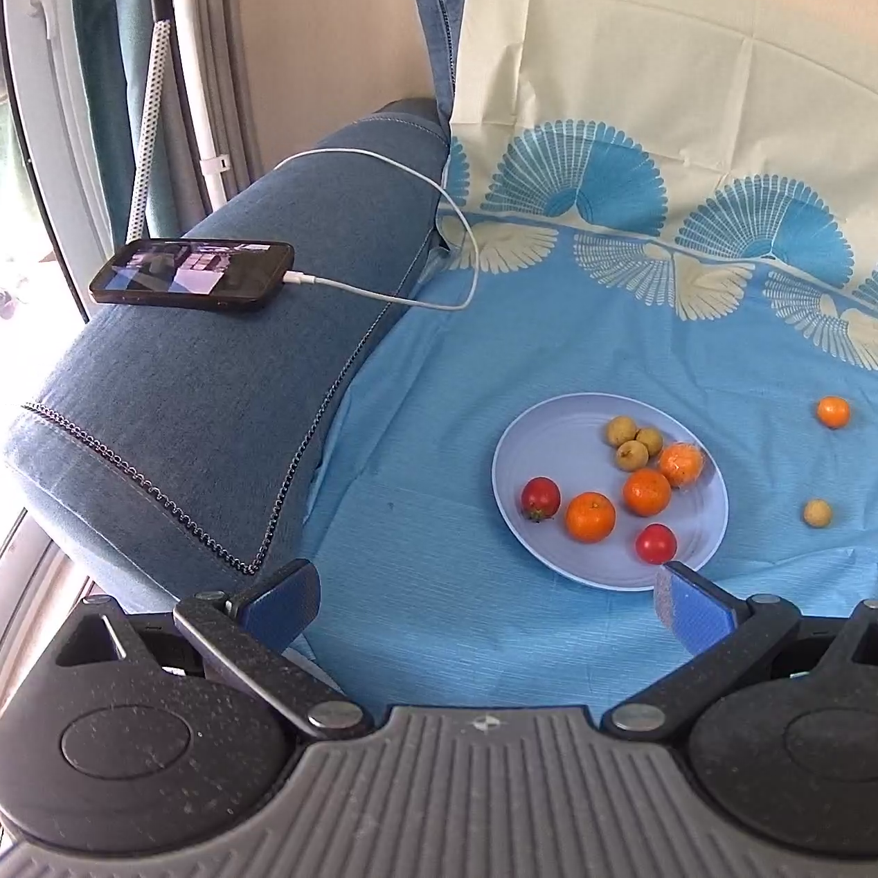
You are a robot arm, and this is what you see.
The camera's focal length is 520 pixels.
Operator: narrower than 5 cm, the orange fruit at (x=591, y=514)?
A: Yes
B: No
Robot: A
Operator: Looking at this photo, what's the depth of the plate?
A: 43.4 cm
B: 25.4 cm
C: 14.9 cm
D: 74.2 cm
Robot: A
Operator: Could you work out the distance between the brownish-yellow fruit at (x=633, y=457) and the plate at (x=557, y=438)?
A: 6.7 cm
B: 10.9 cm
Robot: A
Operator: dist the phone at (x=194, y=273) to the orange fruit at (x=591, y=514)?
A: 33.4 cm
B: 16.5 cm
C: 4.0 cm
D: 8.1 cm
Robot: A
